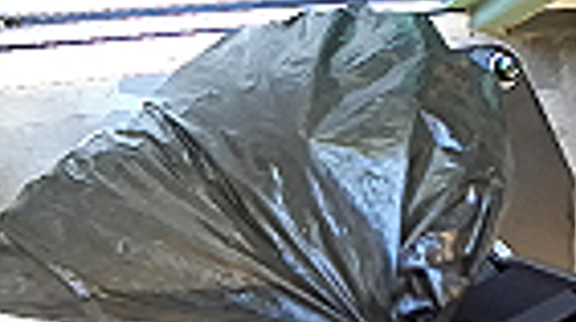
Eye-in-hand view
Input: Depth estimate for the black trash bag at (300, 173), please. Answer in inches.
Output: 5.7in
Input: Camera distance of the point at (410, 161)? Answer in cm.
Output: 14.1cm
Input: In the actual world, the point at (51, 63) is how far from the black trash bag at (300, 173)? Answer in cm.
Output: 81.5cm
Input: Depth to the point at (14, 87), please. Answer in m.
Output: 0.754m
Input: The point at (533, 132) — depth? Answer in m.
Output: 0.570m
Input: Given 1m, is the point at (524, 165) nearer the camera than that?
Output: yep
